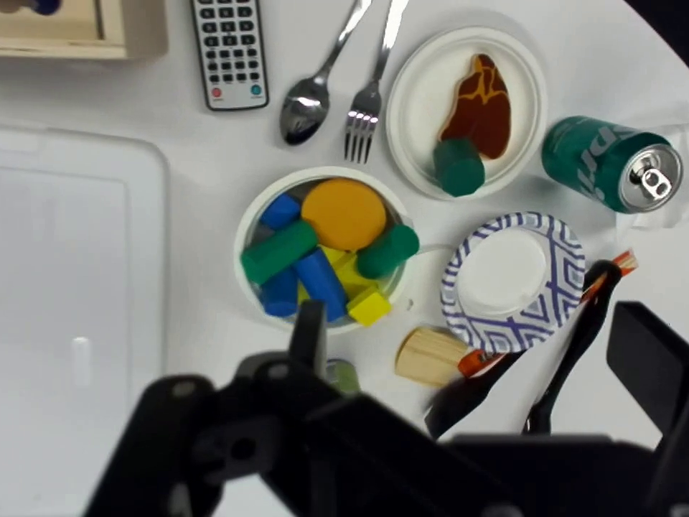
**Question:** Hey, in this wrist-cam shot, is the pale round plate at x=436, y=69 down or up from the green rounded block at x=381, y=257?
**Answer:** up

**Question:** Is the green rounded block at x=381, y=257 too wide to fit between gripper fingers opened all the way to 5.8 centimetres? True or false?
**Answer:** false

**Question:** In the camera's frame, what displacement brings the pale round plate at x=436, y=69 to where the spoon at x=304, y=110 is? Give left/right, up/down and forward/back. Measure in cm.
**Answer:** 11.1 left, 4.2 down, 2.4 back

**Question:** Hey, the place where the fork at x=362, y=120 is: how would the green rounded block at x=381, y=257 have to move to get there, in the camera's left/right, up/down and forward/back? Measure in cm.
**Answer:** 1.6 left, 11.9 up, 1.3 forward

